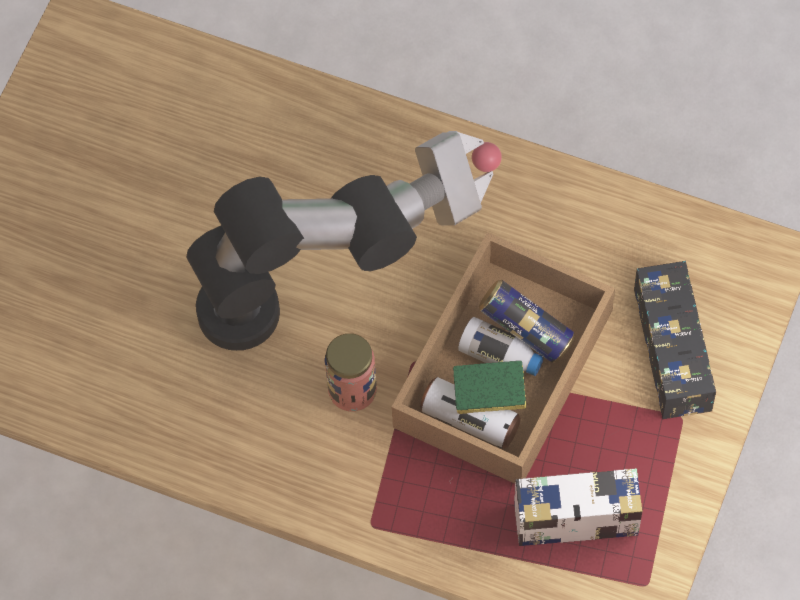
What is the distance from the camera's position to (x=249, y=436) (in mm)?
3779

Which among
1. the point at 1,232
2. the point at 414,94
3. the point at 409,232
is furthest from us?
the point at 414,94

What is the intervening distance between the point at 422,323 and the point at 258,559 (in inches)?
30.51

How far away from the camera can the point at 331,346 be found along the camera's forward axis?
369.4cm

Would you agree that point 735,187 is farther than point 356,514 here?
Yes

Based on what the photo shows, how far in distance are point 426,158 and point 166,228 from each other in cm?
42.3

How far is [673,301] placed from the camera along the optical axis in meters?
3.772

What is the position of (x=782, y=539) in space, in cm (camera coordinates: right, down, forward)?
(63.3, 39.6, 445.0)

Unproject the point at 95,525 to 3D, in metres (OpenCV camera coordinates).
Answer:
(-0.508, 0.376, 4.489)

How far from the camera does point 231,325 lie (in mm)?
3813

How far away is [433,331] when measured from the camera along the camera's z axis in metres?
3.758

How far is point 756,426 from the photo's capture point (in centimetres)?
453.6

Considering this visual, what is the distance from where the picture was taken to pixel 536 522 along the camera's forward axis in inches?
142.54

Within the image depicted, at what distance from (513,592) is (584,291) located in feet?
1.466

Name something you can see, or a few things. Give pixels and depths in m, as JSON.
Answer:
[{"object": "jar", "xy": [350, 372], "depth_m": 3.676}, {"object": "can", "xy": [527, 321], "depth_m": 3.742}]

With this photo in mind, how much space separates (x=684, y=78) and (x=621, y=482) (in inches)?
53.83

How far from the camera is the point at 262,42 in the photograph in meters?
4.875

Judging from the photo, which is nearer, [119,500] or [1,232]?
[1,232]
